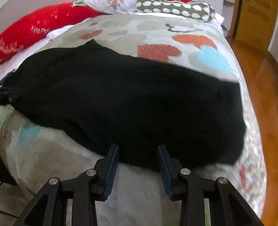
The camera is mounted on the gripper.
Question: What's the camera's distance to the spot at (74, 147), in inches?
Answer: 5.2 inches.

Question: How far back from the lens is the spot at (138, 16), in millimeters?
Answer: 491 millimeters.

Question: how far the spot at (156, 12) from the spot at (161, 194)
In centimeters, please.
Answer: 73.2 centimeters.

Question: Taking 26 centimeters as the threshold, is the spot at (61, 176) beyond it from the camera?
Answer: No.

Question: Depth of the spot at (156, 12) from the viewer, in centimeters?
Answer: 52.4 centimeters.

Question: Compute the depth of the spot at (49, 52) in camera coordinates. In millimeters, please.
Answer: 261 millimeters.

